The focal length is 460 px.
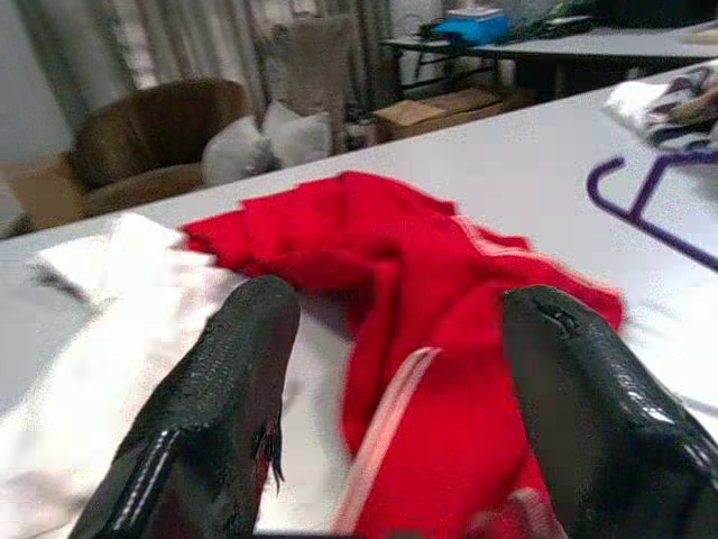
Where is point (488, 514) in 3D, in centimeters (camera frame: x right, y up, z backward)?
(4.5, -8.5, -16.1)

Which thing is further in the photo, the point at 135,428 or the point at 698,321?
the point at 698,321

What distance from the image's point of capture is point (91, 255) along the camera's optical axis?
393mm

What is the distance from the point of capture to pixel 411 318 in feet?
0.757

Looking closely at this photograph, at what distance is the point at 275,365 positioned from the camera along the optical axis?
82 millimetres

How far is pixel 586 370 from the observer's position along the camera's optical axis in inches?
2.64

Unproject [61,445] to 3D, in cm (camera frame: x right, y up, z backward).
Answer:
(-13.4, -7.7, -20.4)

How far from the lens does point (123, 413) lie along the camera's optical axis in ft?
0.726

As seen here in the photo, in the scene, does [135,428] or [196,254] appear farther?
[196,254]

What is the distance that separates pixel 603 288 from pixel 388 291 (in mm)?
155

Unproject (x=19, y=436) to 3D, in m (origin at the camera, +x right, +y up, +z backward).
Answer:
(-0.156, -0.074, -0.208)

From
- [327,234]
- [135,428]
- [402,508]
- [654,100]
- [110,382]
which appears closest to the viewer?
[135,428]

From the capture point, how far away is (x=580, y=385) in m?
0.068

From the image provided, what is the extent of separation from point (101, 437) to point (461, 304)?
0.599 feet

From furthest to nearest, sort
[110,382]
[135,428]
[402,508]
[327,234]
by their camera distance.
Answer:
[327,234]
[110,382]
[402,508]
[135,428]

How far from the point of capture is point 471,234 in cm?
32.6

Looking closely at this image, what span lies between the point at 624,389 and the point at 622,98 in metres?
0.697

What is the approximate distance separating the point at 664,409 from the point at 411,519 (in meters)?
0.122

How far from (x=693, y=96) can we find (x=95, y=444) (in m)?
0.646

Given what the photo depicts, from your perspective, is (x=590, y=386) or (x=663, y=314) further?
(x=663, y=314)

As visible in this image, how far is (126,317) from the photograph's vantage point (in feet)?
0.922

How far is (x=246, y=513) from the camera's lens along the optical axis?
0.233 feet

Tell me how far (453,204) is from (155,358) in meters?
0.287
